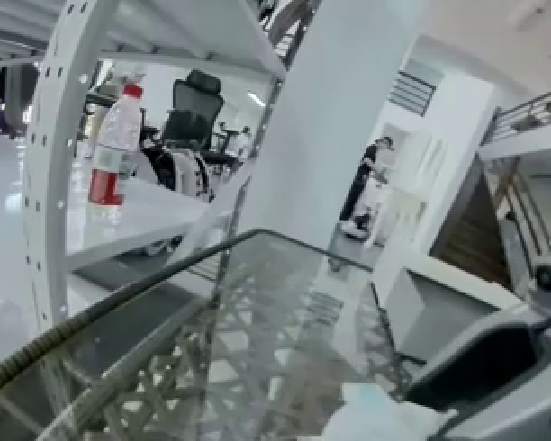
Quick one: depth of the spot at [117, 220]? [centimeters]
around 48.2 cm

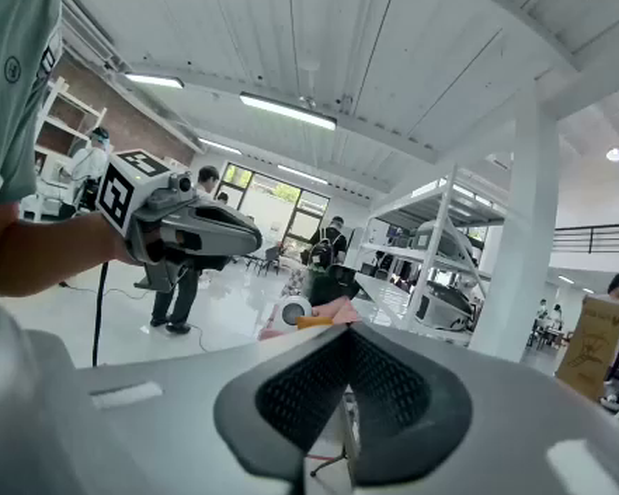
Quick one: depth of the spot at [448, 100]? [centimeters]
around 149.5 cm

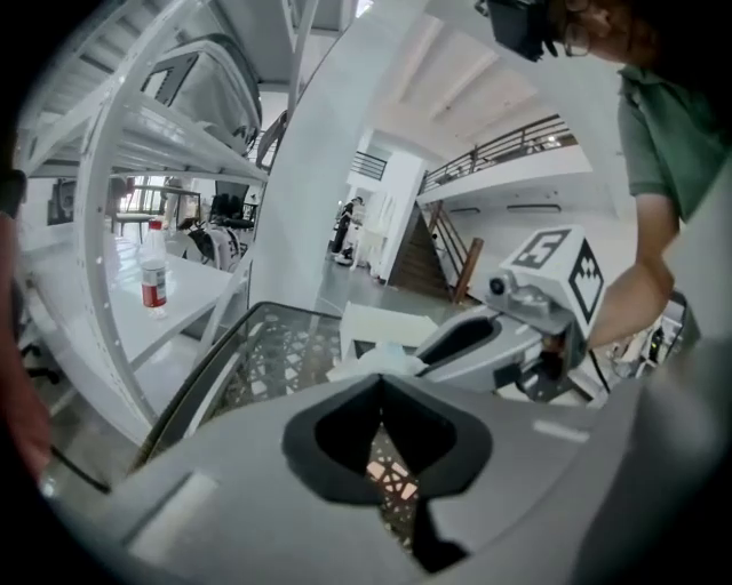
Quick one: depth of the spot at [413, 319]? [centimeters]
around 46.9 cm

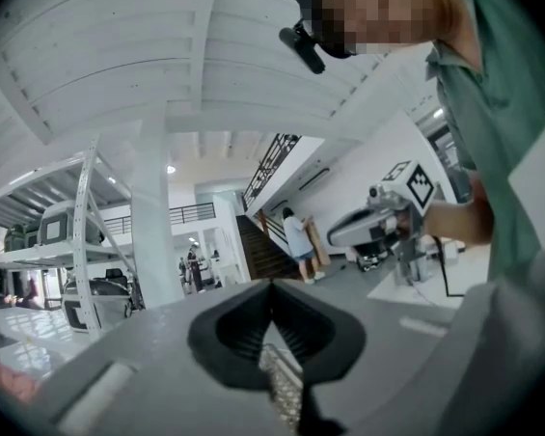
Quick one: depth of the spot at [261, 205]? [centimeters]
around 555.3 cm

